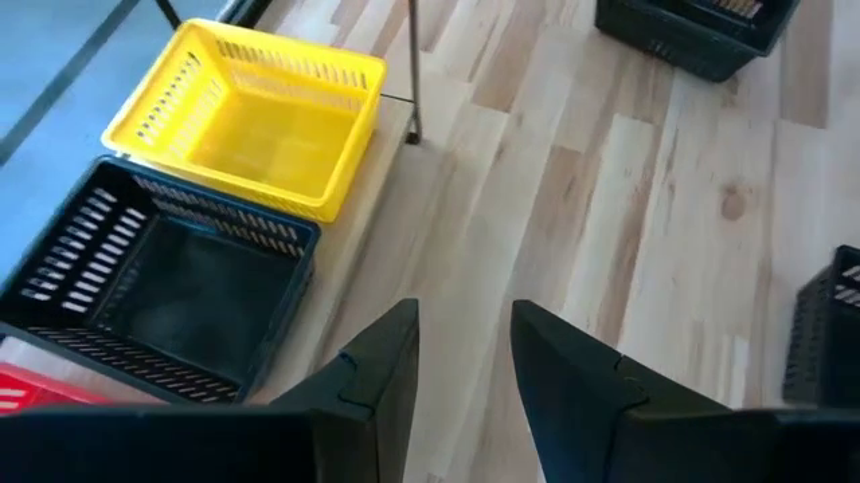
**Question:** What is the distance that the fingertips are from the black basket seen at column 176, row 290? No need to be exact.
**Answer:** 11 inches

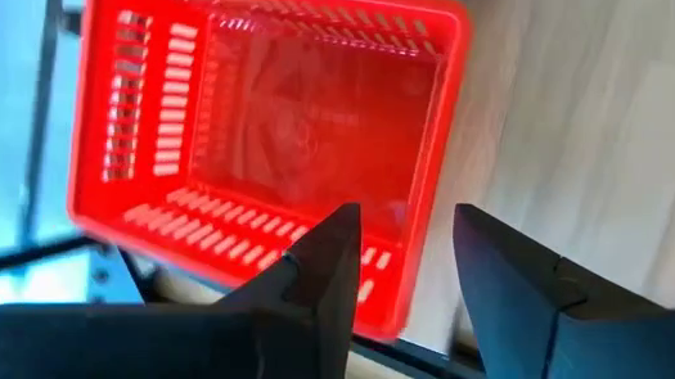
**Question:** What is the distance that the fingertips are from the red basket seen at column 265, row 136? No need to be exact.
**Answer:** 6 inches

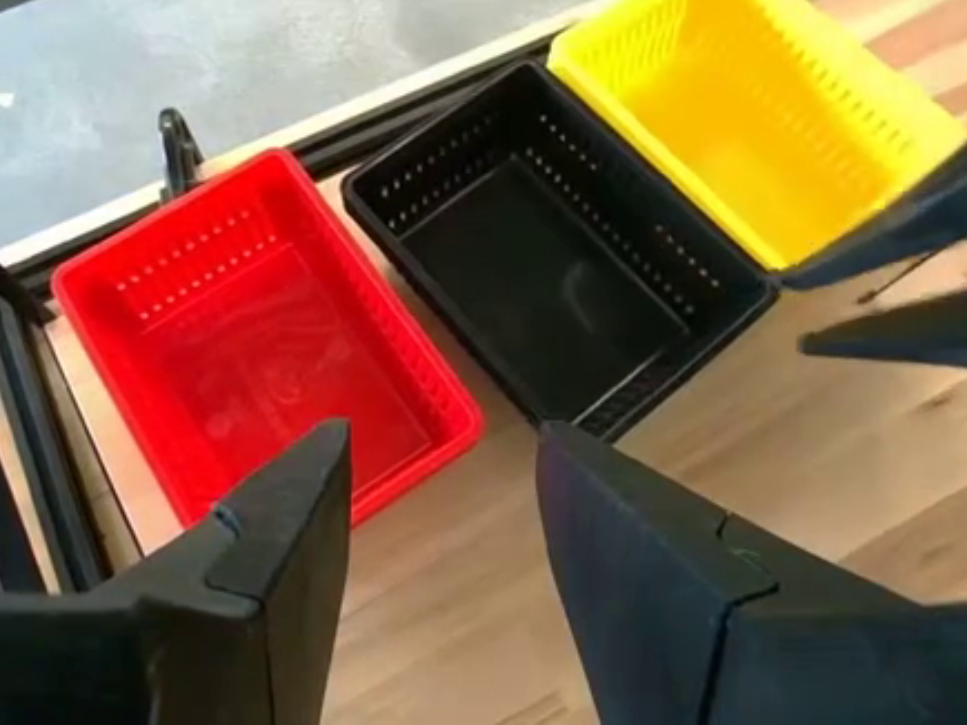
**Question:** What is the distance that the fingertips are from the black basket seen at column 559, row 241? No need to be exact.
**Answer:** 11 inches

